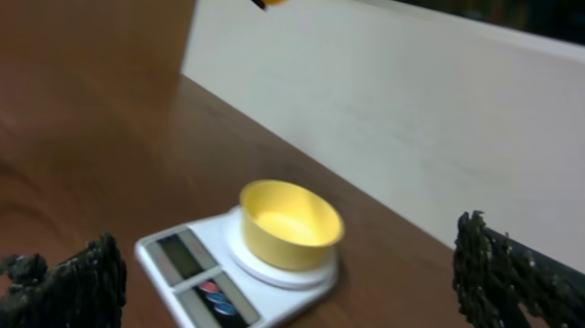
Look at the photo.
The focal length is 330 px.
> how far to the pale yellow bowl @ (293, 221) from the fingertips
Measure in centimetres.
roughly 33.3 cm
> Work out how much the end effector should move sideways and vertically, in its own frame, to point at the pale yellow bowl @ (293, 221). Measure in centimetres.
The gripper should go 1.6 cm right and 19.5 cm down.
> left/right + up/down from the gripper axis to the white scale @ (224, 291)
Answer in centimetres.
To center the white scale @ (224, 291) on the tool axis, the gripper moves 5.4 cm left and 19.5 cm down.
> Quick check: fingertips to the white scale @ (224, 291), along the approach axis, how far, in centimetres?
16.0 cm from the fingertips.
